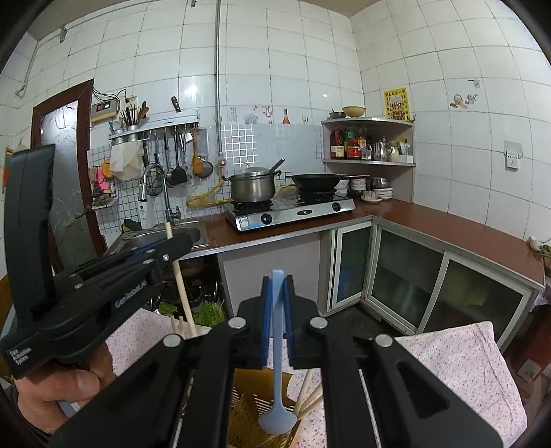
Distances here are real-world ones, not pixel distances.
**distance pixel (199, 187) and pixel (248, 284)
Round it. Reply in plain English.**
The distance is about 0.7 metres.

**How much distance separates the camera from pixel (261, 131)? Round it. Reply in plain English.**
About 1.4 metres.

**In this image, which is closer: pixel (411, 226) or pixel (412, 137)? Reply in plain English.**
It looks like pixel (411, 226) is nearer.

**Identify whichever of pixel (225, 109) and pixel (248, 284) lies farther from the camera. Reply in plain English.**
That's pixel (225, 109).

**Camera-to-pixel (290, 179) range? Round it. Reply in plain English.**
Estimated at 1.6 metres.

